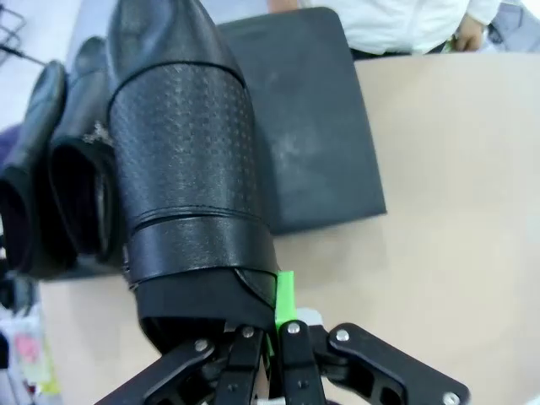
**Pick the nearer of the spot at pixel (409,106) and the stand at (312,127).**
The stand at (312,127).

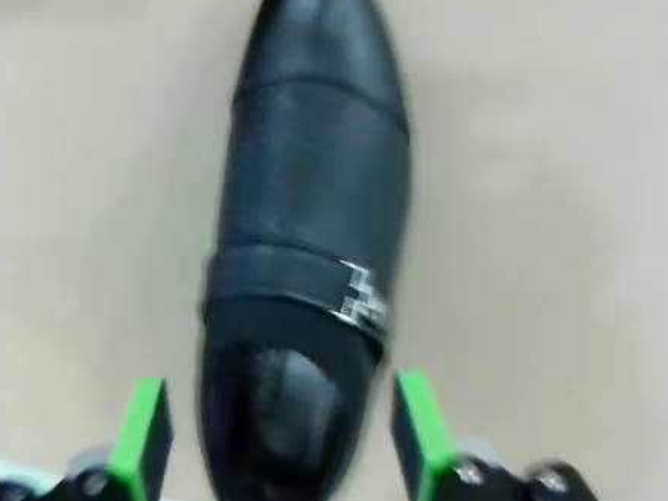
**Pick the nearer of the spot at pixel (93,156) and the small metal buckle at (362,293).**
The small metal buckle at (362,293).

